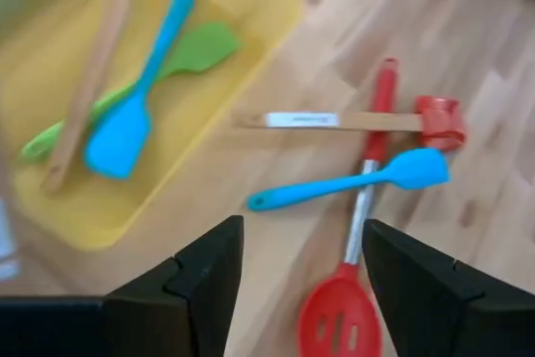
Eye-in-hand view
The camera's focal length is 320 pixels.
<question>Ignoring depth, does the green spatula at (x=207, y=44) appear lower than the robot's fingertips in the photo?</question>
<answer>No.</answer>
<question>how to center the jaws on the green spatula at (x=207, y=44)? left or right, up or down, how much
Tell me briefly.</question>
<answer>It needs 7.6 cm to the left and 7.4 cm up.</answer>
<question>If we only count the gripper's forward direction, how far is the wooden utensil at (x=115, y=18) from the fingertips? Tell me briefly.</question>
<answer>The wooden utensil at (x=115, y=18): 17.5 cm.</answer>
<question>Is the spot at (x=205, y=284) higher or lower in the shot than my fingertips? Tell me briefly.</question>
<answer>In the shot, the spot at (x=205, y=284) appears lower than the fingertips.</answer>
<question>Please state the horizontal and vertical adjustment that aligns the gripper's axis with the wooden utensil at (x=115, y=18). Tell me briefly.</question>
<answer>Go 13.3 cm to the left and 8.9 cm up.</answer>
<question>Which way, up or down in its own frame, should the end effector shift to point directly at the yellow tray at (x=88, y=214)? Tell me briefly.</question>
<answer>Shift down.</answer>
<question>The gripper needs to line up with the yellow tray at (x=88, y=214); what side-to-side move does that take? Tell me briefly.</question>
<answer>Probably 16.1 cm to the left.</answer>
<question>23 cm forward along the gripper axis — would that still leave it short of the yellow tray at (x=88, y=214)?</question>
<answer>no</answer>
